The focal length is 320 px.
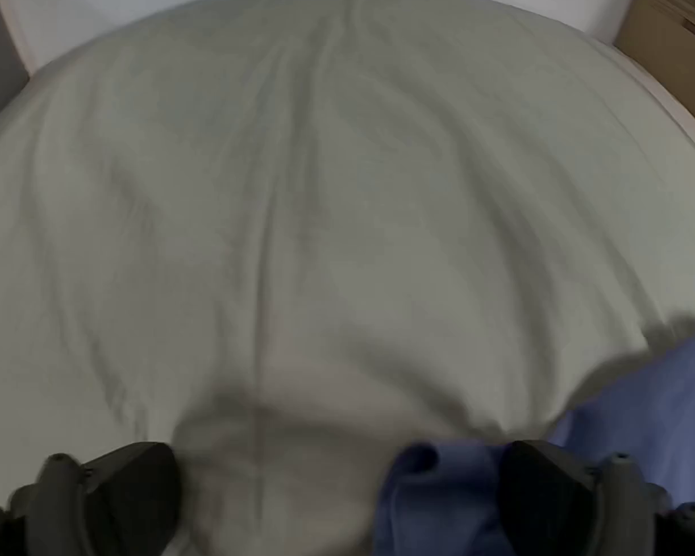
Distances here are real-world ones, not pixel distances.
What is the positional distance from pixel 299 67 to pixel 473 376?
220mm

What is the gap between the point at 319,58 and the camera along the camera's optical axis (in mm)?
207

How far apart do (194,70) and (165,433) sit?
0.262 meters

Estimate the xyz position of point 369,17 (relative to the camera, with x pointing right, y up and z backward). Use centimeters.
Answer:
(2.6, 29.2, -28.7)

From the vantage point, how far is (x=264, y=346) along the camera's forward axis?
9.3 centimetres

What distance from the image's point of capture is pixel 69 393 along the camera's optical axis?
0.265 ft

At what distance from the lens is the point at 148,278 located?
0.345ft

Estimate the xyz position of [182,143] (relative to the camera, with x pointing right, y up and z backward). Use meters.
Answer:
(-0.087, 0.073, -0.149)

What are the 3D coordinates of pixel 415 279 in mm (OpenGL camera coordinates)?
(22, -1, -106)

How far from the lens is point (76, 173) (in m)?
0.144

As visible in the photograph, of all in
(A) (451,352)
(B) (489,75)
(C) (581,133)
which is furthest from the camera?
(B) (489,75)

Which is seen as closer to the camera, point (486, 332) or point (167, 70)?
point (486, 332)

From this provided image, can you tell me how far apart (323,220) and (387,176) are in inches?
1.43

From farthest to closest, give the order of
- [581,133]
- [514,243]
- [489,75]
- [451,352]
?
[489,75] → [581,133] → [514,243] → [451,352]

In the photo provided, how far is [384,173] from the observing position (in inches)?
5.25

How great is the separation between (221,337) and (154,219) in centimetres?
6.7

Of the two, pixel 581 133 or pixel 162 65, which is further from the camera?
pixel 162 65

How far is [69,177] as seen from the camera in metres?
0.144

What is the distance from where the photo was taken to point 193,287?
10.3 centimetres

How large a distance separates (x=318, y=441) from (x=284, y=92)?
0.612 ft

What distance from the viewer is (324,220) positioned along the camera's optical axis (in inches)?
4.66

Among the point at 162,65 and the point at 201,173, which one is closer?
the point at 201,173

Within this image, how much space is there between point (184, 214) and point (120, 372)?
67mm
